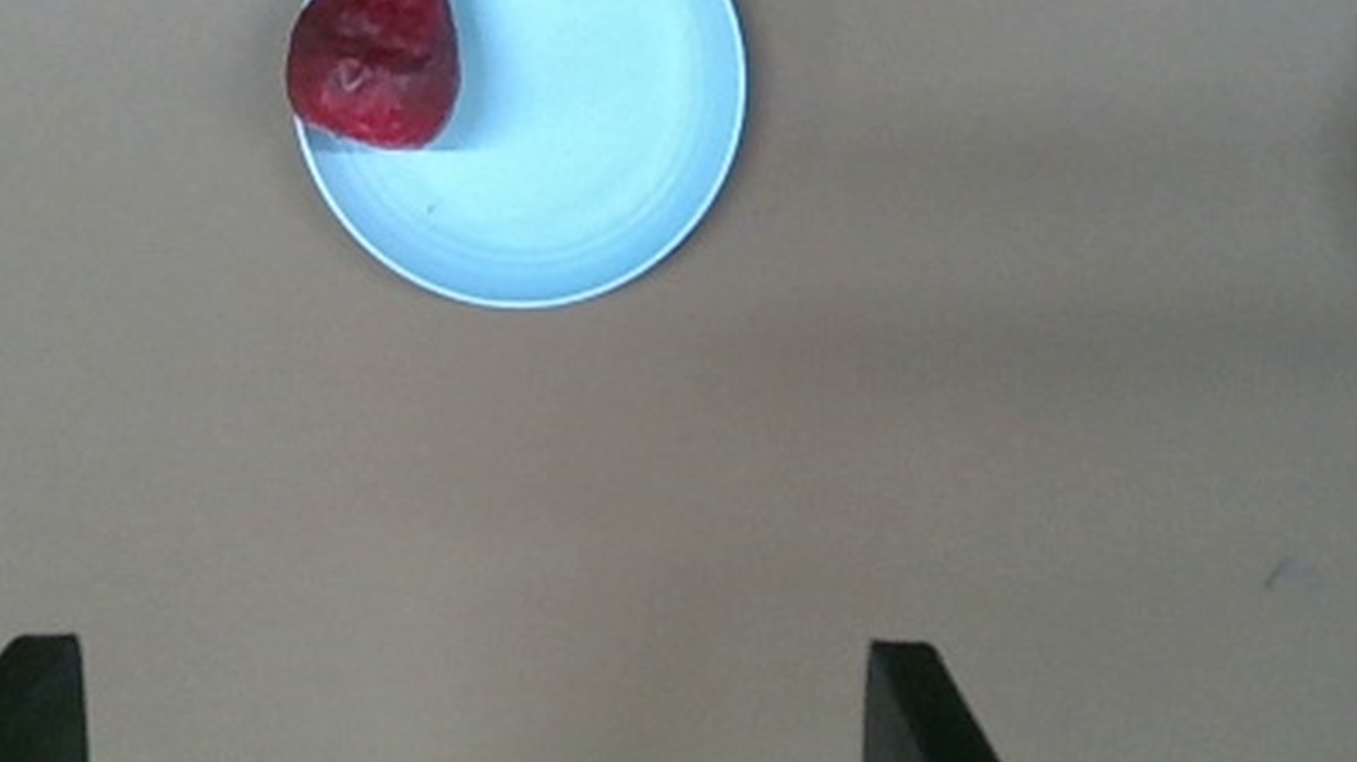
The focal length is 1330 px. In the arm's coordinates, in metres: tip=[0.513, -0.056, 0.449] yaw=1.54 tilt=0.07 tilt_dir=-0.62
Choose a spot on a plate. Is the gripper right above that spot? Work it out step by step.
Plate: at (582, 155)
Spot straight below the gripper: (572, 215)
Gap right in the image ≈ 0.005 m
Gap up in the image ≈ 0.027 m
Image right, in the arm's axes = (cos(yaw), sin(yaw)) = (cos(1.54), sin(1.54)) = (0.031, 1.000)
Image up, in the arm's axes = (-sin(yaw), cos(yaw)) = (-1.000, 0.031)
Move = gap right × image right + gap up × image up = 0.005 × (0.031, 1.000) + 0.027 × (-1.000, 0.031) = (-0.027, 0.006) m
Goal = tip + move = (0.513, -0.056) + (-0.027, 0.006) = (0.486, -0.050) m
Length of the move = √((-0.027)² + 0.006²) = 0.028 m
Lined up (within 0.02 m)? 0.028 ≥ 0.02, so no
